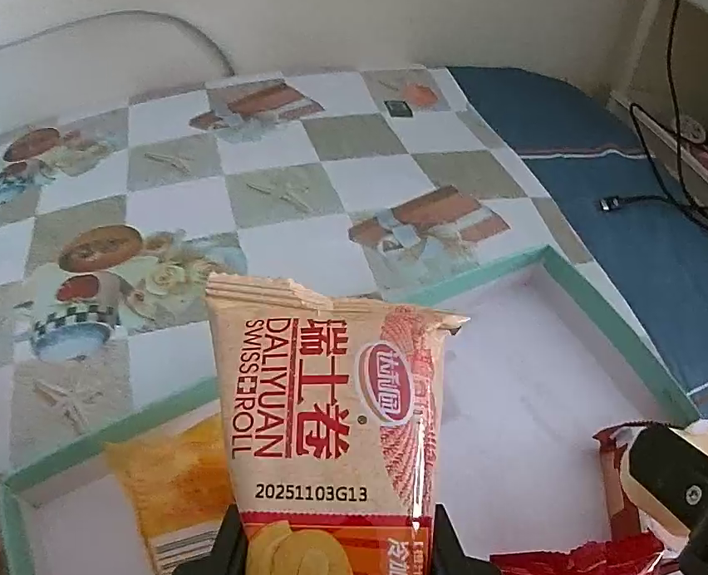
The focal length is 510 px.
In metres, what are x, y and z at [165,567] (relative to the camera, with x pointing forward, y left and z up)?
(0.127, 0.056, -0.081)

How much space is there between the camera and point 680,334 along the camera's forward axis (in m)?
0.280

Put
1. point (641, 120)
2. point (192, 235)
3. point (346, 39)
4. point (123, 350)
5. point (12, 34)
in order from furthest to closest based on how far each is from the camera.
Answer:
point (641, 120) > point (346, 39) > point (12, 34) > point (192, 235) > point (123, 350)

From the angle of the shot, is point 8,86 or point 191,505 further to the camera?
point 8,86

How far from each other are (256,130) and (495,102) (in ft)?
0.734

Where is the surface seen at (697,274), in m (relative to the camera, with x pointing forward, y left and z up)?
(0.326, -0.260, 0.023)

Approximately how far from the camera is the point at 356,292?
270 millimetres

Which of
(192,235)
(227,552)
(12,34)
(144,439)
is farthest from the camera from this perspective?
(12,34)

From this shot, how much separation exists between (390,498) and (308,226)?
22.6cm

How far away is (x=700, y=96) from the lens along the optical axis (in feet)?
1.910

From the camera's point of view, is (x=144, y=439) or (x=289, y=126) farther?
(x=289, y=126)

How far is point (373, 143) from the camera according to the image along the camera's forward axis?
0.369 m

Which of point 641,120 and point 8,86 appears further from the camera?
point 641,120

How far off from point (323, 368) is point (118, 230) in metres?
0.237

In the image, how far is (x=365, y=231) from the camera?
0.302 m

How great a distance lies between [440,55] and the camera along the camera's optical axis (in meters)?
0.488

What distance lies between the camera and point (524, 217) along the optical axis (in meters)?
0.330

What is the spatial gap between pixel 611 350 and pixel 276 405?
21.3cm

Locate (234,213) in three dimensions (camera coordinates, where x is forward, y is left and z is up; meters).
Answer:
(0.304, 0.071, 0.047)

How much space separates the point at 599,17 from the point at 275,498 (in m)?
0.613

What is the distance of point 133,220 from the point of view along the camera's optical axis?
0.296m

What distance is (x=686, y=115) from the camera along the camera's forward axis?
589 mm

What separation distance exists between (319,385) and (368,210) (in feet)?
0.737
